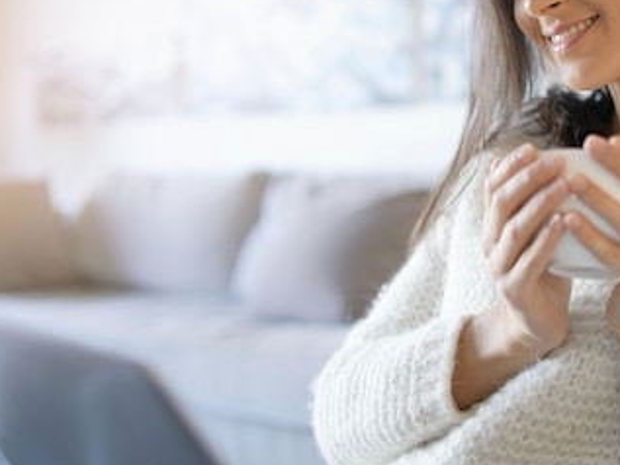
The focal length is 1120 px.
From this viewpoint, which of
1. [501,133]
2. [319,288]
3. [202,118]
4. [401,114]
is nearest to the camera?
[501,133]

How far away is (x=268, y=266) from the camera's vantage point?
9.74 ft

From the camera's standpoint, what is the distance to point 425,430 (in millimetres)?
1083

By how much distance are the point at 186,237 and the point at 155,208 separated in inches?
8.1

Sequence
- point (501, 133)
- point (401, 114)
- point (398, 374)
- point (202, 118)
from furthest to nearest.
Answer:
point (202, 118) > point (401, 114) > point (501, 133) > point (398, 374)

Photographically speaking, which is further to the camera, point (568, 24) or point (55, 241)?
point (55, 241)

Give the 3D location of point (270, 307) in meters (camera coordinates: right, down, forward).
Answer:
(-0.10, 0.19, 2.91)

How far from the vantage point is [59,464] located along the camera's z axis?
781 millimetres

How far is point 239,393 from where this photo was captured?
264 cm

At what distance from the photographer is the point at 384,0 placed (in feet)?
11.2

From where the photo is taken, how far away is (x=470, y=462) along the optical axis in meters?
1.04

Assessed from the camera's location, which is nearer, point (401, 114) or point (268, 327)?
point (268, 327)

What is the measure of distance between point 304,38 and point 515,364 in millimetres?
2736

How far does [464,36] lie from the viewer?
3200mm

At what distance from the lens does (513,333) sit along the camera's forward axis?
40.4 inches

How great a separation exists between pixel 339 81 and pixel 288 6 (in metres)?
0.33

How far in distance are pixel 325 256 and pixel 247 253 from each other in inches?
22.0

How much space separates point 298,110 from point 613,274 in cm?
292

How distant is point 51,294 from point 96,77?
117 cm

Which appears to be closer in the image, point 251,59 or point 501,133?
point 501,133

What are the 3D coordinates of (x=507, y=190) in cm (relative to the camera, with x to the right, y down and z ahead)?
(16, -3, 89)

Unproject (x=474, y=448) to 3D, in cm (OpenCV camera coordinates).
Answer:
(15, 20, 104)

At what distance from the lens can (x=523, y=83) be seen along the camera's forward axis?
1314 millimetres
